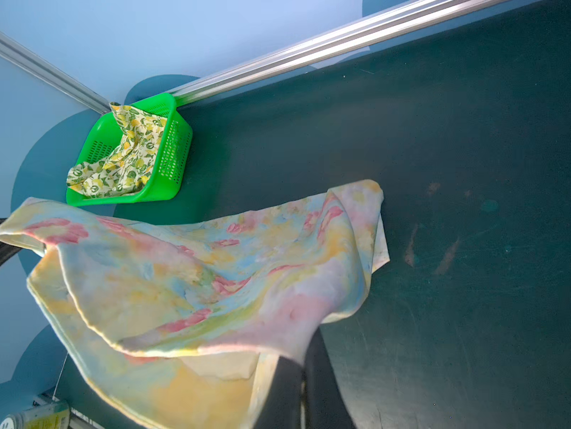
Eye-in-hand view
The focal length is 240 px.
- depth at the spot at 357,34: 40.4 cm.
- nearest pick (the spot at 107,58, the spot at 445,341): The spot at 445,341.
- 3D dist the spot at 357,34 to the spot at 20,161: 81.7 cm.
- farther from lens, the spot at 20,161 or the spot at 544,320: The spot at 20,161.
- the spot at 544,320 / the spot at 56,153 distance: 102.2 cm.
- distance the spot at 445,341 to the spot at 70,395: 79.3 cm.
